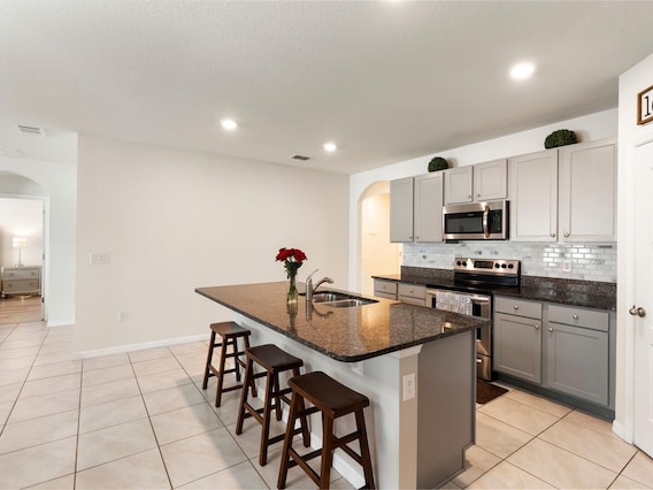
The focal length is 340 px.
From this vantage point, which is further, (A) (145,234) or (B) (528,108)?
(A) (145,234)

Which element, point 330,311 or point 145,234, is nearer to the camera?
point 330,311

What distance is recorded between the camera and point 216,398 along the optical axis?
285 cm

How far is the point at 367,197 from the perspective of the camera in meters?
6.17

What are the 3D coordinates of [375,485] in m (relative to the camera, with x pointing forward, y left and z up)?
(1.79, -0.26, -1.26)

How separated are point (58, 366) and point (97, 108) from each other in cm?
275

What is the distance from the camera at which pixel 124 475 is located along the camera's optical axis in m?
2.00

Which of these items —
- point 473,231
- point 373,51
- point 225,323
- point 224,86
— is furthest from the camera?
point 473,231

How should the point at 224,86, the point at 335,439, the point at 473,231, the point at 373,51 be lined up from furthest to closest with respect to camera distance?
the point at 473,231, the point at 224,86, the point at 373,51, the point at 335,439

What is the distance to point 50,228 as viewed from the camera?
537 cm

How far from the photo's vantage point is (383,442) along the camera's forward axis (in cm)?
174

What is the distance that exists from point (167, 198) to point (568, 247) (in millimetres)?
4600

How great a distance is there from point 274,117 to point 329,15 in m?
1.57

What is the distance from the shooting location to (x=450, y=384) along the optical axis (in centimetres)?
194

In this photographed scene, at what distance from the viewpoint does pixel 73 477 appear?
6.48 feet

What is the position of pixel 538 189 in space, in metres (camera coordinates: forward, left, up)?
(3.29, -2.03, 0.53)

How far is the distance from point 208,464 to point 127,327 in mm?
2710

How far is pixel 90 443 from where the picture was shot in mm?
2310

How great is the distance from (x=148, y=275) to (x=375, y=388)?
3.57 m

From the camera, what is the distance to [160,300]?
4.38 m

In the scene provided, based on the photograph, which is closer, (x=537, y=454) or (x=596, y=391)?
(x=537, y=454)

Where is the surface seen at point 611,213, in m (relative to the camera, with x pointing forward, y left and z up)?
(2.81, -2.33, 0.26)

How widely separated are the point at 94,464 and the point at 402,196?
4.11m
